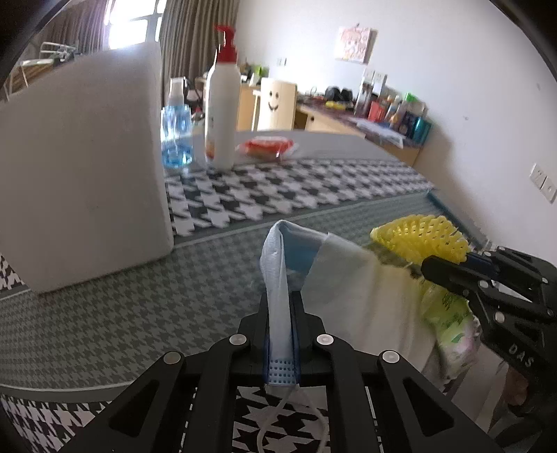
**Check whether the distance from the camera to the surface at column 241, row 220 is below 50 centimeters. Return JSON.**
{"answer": true}

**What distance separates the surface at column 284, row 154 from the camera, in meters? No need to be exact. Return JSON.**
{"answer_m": 0.32}

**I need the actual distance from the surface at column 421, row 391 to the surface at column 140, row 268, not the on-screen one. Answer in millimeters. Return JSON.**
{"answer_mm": 188}

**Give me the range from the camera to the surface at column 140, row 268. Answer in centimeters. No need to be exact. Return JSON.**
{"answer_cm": 15}

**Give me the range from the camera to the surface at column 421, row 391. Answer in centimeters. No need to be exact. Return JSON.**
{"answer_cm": 4}

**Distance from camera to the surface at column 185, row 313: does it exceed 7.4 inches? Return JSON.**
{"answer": false}

